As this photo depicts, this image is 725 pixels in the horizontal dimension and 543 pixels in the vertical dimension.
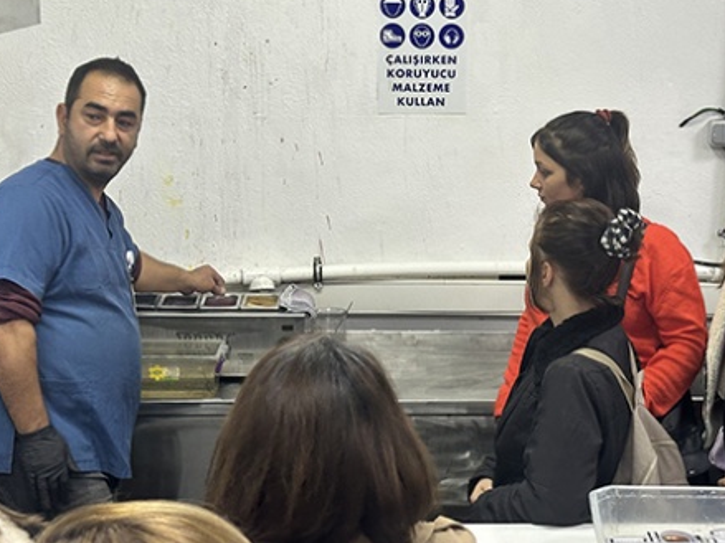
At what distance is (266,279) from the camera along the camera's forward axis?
3434 millimetres

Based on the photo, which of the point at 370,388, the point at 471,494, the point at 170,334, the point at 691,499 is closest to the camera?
the point at 370,388

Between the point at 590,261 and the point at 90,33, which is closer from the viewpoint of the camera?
the point at 590,261

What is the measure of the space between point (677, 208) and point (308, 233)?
1.09 metres

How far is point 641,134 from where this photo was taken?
3.38 metres

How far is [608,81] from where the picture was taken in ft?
11.0

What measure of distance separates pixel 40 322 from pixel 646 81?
1.88 meters

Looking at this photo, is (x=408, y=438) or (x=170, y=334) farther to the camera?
(x=170, y=334)

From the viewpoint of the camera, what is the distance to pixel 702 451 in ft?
7.69

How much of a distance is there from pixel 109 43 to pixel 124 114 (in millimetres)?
942

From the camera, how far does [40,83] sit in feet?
11.2

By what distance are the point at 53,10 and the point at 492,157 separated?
4.31 feet

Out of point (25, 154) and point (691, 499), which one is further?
point (25, 154)

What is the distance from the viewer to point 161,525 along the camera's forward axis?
83 cm

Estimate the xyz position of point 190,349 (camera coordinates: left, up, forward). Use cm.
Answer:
(43, -19, 296)

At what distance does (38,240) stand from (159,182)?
47.5 inches

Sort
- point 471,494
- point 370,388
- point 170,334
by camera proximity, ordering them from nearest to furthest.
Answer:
point 370,388, point 471,494, point 170,334

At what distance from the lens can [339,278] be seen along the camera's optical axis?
3.46 m

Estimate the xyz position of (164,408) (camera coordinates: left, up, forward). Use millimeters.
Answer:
(457, -317, 2738)

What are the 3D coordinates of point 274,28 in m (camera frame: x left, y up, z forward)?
(0.25, 0.69, 3.37)

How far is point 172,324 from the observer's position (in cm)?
297

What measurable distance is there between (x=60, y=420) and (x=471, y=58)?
1.63 meters

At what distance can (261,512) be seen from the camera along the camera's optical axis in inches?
48.4
